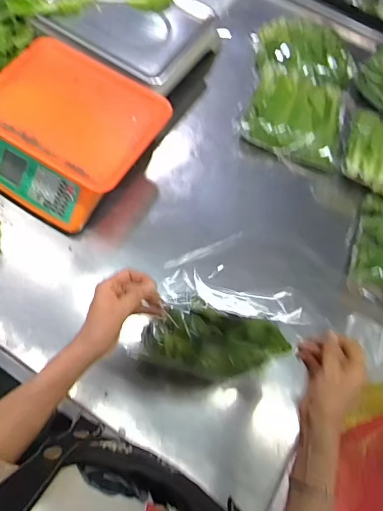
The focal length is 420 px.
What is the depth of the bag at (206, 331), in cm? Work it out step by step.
Endpoints: (163, 306), (291, 352)
Real size ≈ 17.3 cm
Size in the image = √((291 − 163)² + (352 − 306)²) = 136 px
Distance = focal length × real size / size in the image = 420 × 17.3 / 136 = 53.4 cm
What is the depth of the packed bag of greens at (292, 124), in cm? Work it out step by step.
Endpoints: (240, 120), (337, 159)
Real size ≈ 21.1 cm
Size in the image = √((337 − 240)² + (159 − 120)²) = 105 px
Distance = focal length × real size / size in the image = 420 × 21.1 / 105 = 84.4 cm
